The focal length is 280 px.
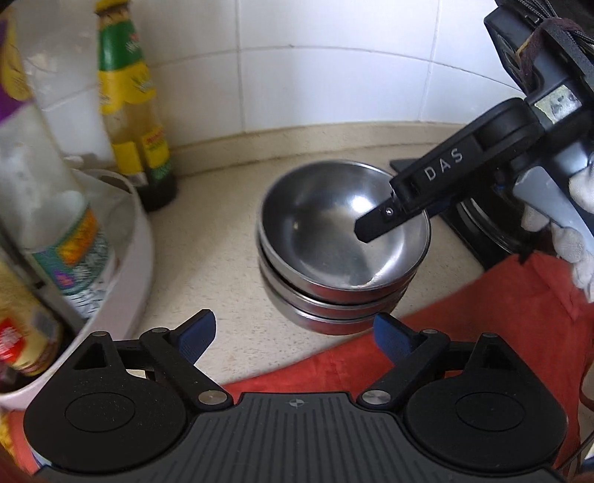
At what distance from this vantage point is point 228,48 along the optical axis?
10.91 inches

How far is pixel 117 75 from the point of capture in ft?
0.628

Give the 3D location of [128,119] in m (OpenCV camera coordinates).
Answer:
(-0.173, -0.137, 0.228)

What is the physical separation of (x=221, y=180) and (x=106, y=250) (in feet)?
0.728

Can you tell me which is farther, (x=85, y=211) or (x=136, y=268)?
(x=136, y=268)

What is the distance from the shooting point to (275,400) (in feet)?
0.198

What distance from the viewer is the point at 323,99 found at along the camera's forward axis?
0.376 metres

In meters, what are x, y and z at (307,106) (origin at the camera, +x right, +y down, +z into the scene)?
(0.018, -0.218, 0.377)

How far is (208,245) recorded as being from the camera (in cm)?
28.8

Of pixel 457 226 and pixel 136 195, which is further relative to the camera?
pixel 457 226

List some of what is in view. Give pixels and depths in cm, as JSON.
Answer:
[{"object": "top bowl", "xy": [341, 226], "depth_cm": 22.8}]

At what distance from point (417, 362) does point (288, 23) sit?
1.275 feet

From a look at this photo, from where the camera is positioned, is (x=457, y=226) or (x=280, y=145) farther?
(x=280, y=145)

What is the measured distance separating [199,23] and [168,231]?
0.263m

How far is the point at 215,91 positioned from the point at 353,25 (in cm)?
21.9

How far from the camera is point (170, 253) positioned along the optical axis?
0.914ft

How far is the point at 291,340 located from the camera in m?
0.221

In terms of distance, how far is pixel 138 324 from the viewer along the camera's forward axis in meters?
0.221
